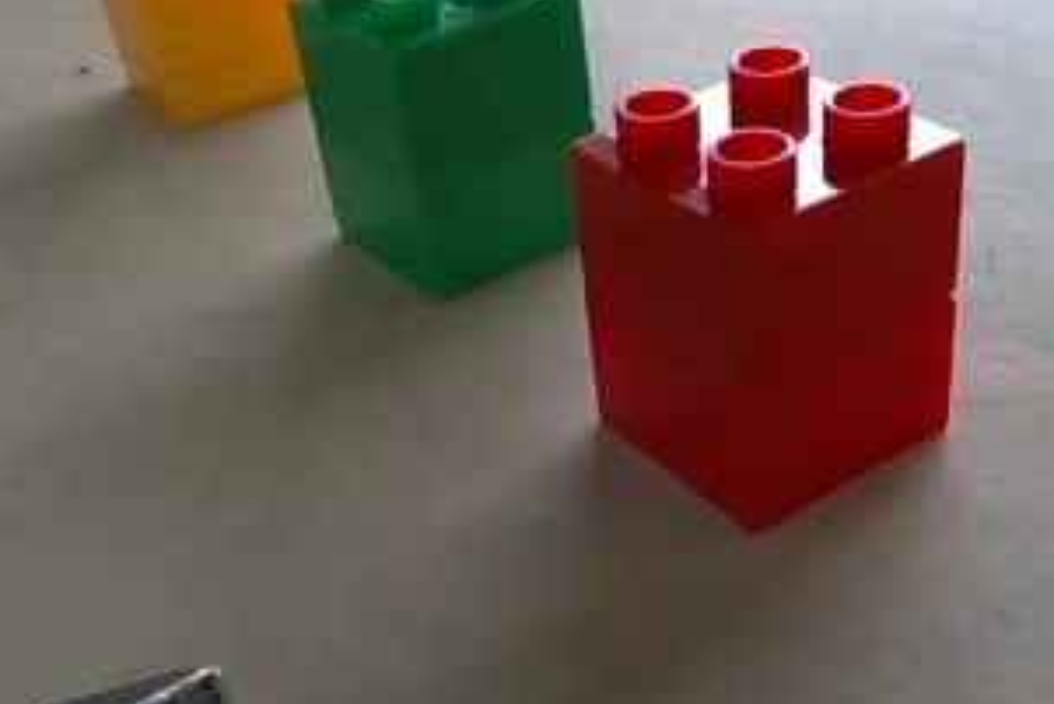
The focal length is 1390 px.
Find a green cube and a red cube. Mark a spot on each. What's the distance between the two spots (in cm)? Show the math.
Green cube: pixel (446, 64), depth: about 19.1 cm
Red cube: pixel (772, 218), depth: about 14.2 cm
Gap in the image plane: about 5.1 cm
Depth gap = 19.1 - 14.2 = 4.9 cm
Distance = sqrt(gap in the image plane^2 + depth gap^2) = sqrt(5.1^2 + 4.9^2) = 7.1 cm
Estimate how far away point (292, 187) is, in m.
0.245
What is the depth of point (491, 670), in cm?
15.0
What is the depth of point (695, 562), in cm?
16.1
